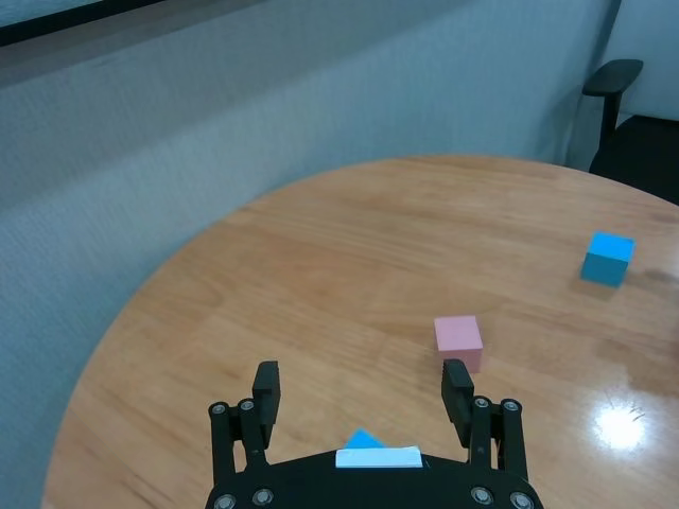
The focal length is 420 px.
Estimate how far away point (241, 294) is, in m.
0.415
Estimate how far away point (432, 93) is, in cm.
72.8
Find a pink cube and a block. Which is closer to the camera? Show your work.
Pink cube: at (458, 336), depth ~ 29.8 cm
Block: at (611, 251), depth ~ 33.3 cm
Compare the depths: 29.8 < 33.3
Closer to the camera: pink cube
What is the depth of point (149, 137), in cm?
42.8
